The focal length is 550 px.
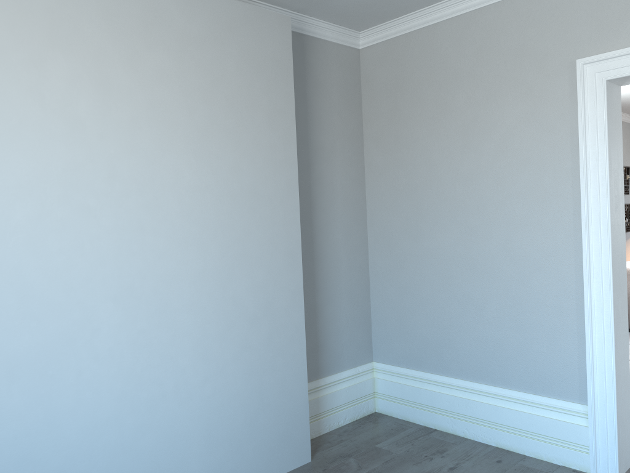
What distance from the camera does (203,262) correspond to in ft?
8.97

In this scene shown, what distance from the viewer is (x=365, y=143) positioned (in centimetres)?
399

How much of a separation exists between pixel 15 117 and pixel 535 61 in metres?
2.64

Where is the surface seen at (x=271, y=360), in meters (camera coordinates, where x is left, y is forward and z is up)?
(0.24, 3.02, -0.71)

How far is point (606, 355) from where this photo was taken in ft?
9.36

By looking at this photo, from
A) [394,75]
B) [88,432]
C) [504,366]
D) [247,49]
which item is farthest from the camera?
[394,75]

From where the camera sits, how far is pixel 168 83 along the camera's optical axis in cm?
262

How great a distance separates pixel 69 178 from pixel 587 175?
253 cm

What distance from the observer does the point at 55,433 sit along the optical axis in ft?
7.35

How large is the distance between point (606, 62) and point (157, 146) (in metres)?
2.28

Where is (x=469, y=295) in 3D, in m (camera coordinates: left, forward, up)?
(-0.97, 3.44, -0.39)

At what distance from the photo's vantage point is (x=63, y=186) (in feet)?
7.46

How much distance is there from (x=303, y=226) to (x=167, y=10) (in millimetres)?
1545

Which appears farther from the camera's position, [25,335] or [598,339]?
[598,339]

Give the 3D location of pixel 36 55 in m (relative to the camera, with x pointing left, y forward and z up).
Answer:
(1.13, 2.21, 0.72)

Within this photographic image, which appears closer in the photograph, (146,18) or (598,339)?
(146,18)

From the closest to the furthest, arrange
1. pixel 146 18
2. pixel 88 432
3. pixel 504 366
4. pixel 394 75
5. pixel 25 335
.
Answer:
pixel 25 335 → pixel 88 432 → pixel 146 18 → pixel 504 366 → pixel 394 75

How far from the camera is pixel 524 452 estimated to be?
318 cm

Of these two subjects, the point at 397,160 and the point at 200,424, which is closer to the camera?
the point at 200,424

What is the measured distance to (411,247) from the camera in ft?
12.3

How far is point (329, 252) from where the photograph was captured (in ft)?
12.3

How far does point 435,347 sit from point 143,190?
7.14ft

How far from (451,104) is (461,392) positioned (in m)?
1.84
